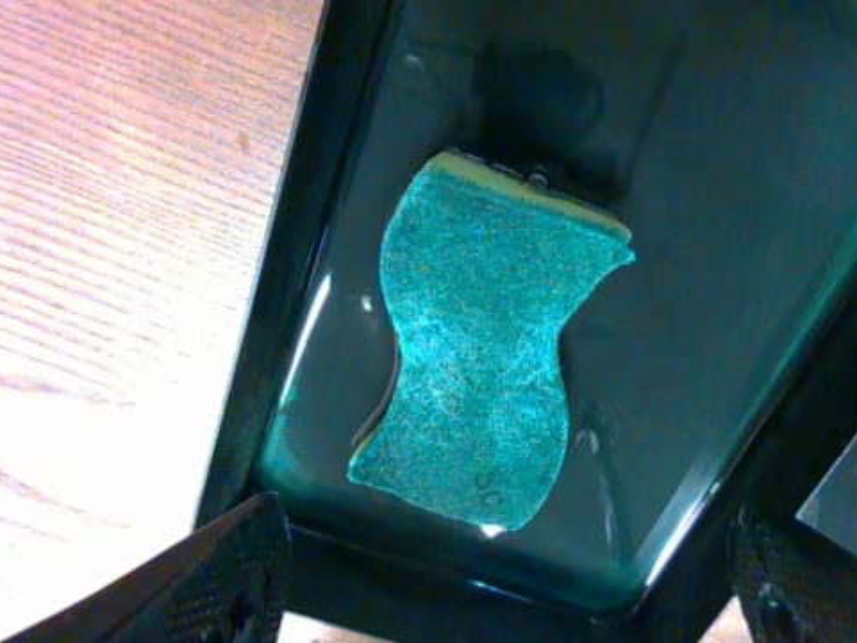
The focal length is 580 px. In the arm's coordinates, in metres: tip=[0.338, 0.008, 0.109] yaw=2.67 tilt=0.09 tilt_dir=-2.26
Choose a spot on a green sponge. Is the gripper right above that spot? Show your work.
Green sponge: pixel (500, 250)
Going straight down, the gripper lands at: (503, 352)
Gap right in the image ≈ 0.000 m
Gap up in the image ≈ 0.029 m
Image right, in the arm's axes = (cos(yaw), sin(yaw)) = (cos(2.67), sin(2.67)) = (-0.891, 0.454)
Image up, in the arm's axes = (-sin(yaw), cos(yaw)) = (-0.454, -0.891)
Move = gap right × image right + gap up × image up = 0.000 × (-0.891, 0.454) + 0.029 × (-0.454, -0.891) = (-0.013, -0.026) m
New position = tip + move = (0.338, 0.008) + (-0.013, -0.026) = (0.325, -0.018) m
Distance to move = √((-0.013)² + (-0.026)²) = 0.029 m
Lined up (within 0.02 m)? 0.029 ≥ 0.02, so no
